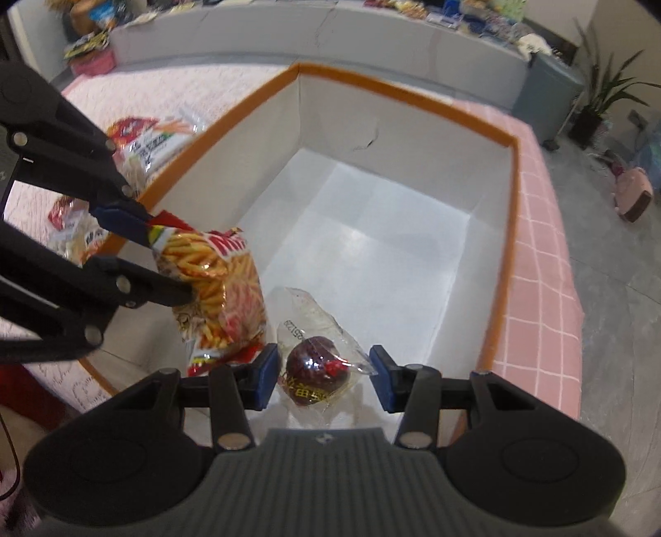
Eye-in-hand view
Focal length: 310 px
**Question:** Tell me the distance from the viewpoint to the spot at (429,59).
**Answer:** 42.6 in

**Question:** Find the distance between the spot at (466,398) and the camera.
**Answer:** 3.2 in

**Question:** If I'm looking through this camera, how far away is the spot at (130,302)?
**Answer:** 4.3 in

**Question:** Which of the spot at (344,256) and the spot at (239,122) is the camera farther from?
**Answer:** the spot at (344,256)

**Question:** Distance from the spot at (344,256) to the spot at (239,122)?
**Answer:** 5.8 in

